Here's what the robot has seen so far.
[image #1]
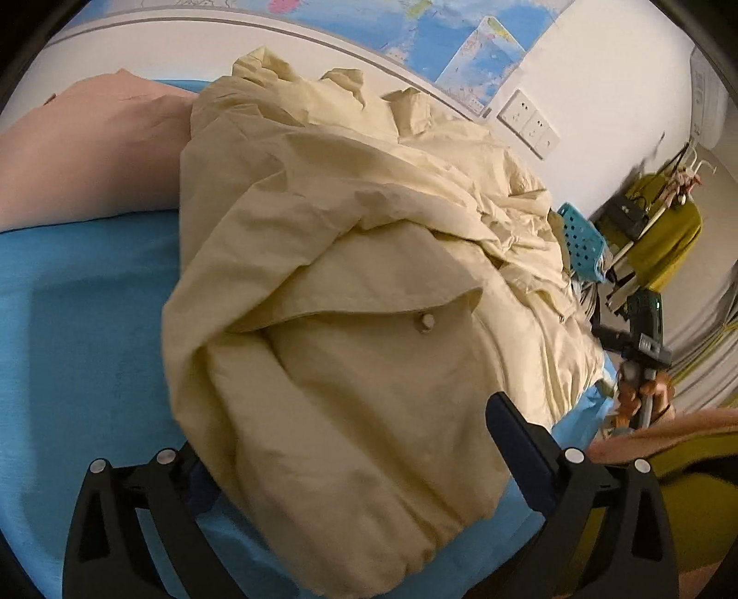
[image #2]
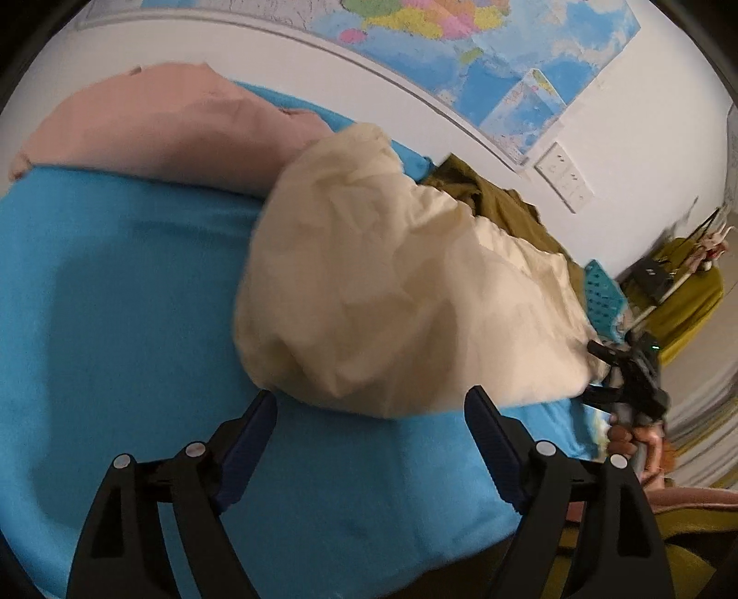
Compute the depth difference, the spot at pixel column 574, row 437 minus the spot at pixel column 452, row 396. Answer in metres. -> 0.117 m
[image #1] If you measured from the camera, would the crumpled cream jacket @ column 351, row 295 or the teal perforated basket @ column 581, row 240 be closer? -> the crumpled cream jacket
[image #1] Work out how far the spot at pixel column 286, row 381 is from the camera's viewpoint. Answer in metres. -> 0.089 m
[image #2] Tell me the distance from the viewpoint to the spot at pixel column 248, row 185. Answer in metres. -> 0.185 m
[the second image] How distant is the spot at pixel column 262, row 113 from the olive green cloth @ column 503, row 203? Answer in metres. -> 0.372 m
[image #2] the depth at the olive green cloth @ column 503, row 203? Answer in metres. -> 0.399 m
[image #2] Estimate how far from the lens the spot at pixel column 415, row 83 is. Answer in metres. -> 0.319 m
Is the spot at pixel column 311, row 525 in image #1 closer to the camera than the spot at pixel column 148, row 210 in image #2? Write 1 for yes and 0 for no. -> 1
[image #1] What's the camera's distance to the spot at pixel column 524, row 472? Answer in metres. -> 0.071 m
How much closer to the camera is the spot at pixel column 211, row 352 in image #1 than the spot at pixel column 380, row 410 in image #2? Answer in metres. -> 0.060 m
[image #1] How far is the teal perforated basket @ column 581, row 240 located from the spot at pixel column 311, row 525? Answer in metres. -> 1.028 m
